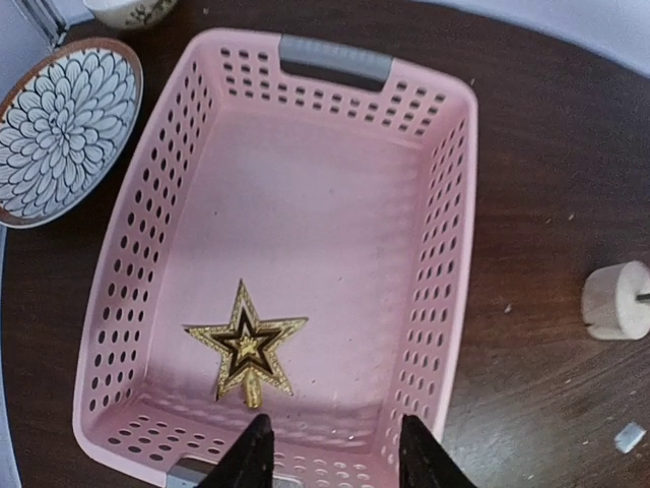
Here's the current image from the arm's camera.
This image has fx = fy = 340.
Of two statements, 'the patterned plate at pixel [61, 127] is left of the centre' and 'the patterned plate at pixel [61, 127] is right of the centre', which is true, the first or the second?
The first.
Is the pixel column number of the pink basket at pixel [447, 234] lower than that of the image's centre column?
No.
